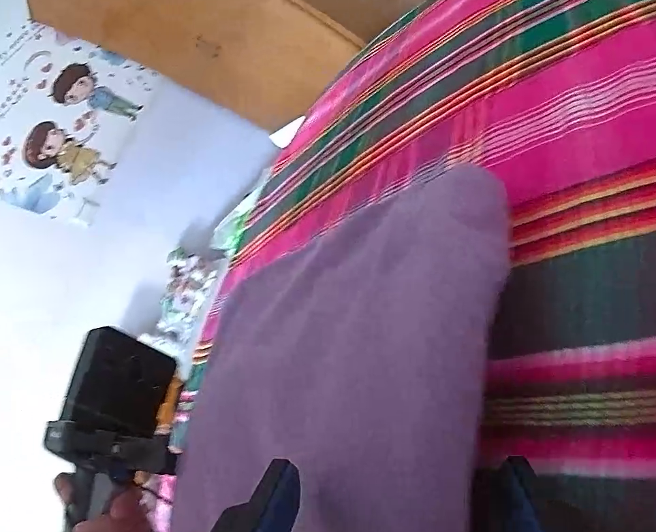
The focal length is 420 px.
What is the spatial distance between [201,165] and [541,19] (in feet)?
5.441

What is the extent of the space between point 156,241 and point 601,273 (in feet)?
5.633

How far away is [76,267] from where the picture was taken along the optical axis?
4.867ft

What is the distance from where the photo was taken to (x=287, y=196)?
50.3 cm

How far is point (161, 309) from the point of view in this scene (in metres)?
1.623

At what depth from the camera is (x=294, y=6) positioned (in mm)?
1019

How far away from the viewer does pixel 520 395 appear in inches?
4.86

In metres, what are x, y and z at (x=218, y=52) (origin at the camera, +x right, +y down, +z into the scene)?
(-0.413, -0.778, 1.335)

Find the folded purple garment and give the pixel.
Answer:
[349,423]

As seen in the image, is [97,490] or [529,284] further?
[97,490]

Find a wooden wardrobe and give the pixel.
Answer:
[199, 1]

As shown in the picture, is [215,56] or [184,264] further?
[184,264]

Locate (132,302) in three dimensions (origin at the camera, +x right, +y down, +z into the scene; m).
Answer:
(-0.803, 0.111, 1.581)

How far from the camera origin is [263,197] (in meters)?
0.610

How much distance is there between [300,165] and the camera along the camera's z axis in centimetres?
52.3

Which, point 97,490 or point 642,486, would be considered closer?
point 642,486

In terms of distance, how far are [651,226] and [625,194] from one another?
20 mm

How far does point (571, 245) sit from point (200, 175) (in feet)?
5.738

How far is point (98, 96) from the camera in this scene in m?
1.510
